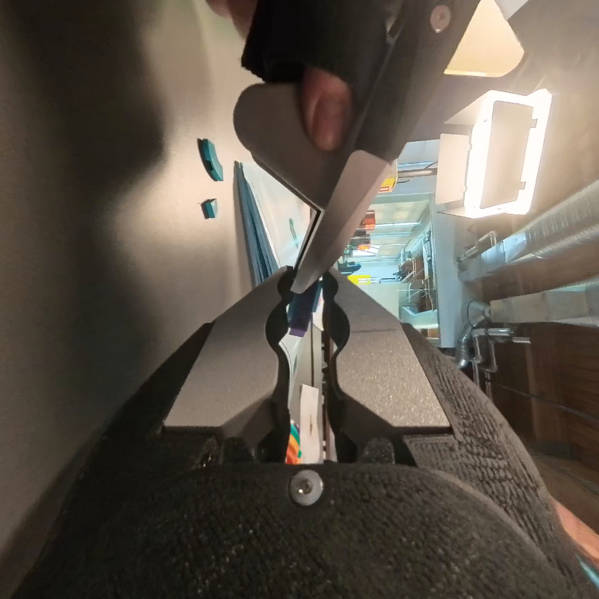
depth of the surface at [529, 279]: 366.2 centimetres
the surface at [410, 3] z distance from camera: 7.7 centimetres
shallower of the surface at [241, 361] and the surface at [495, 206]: The surface at [241, 361]
